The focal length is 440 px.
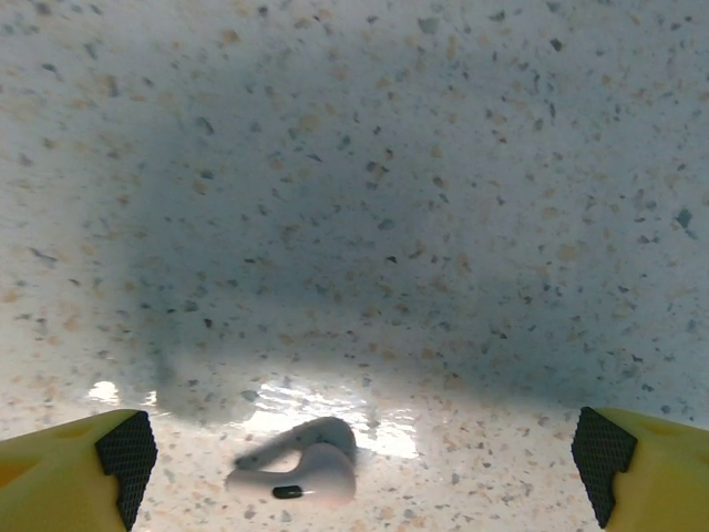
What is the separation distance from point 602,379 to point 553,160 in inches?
2.15

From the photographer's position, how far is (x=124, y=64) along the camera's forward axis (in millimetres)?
94

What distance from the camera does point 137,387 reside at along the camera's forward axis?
10.9cm

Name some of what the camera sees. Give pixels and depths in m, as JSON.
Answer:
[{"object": "pale pink earbud", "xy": [305, 471], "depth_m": 0.104}]

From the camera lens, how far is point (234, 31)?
93 millimetres

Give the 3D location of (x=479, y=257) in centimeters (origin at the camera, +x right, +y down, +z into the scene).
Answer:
(2.9, -0.3, 10.1)

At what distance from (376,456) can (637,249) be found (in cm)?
8.0

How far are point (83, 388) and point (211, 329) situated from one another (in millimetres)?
38

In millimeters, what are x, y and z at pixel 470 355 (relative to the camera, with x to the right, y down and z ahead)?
(28, 21, 105)

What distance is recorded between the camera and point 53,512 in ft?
0.213

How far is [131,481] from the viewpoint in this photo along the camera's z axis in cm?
8.6

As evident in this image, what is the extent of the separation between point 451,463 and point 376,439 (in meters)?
0.021

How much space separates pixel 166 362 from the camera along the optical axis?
4.23 inches

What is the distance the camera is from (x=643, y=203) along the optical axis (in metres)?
0.097

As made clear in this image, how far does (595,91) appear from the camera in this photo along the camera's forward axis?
3.67 inches
